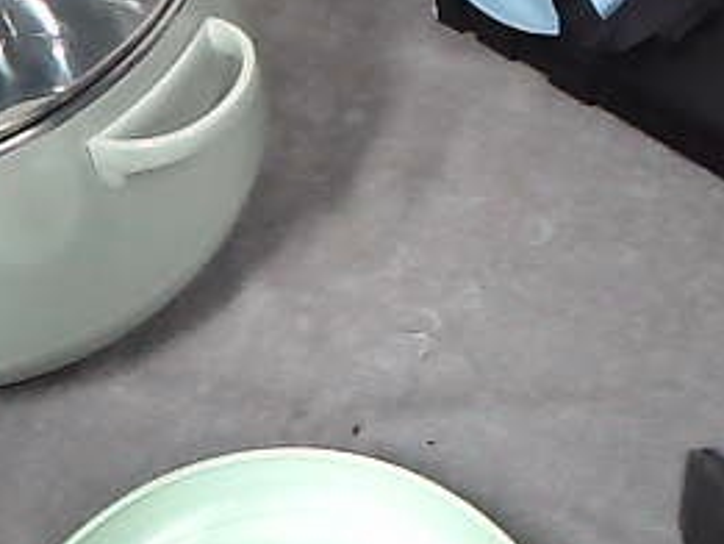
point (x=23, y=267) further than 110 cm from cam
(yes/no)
No
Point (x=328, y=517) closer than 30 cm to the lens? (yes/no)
No
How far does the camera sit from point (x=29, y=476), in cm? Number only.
48.6
